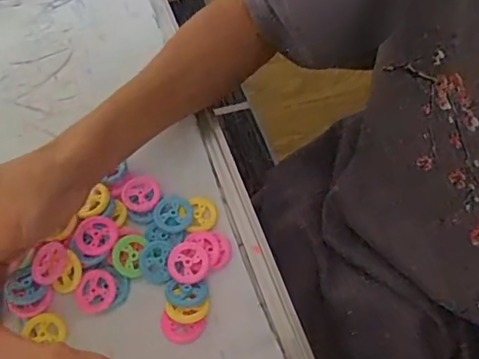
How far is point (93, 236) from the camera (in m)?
0.35
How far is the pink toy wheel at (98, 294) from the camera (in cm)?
34.5
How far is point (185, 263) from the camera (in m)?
0.35
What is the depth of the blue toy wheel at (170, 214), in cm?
37.6
